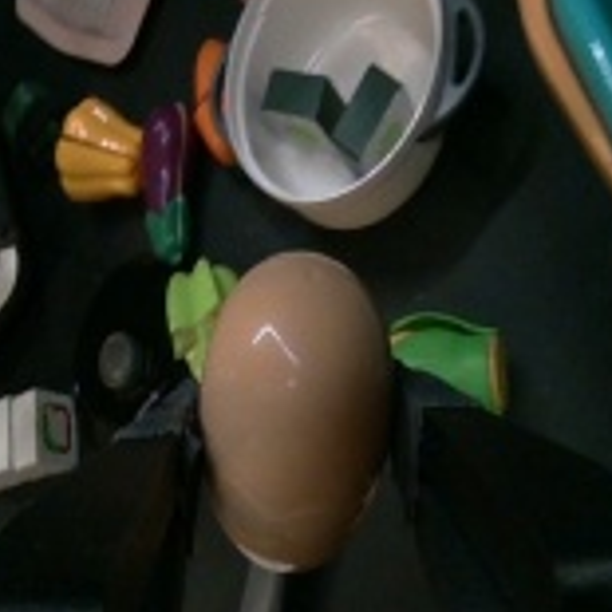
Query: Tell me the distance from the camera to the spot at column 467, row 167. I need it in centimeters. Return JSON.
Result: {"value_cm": 34.4}
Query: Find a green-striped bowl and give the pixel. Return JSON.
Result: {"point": null}
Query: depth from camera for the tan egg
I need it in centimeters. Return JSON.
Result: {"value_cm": 11.2}
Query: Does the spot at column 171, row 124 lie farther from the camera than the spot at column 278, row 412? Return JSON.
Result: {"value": true}
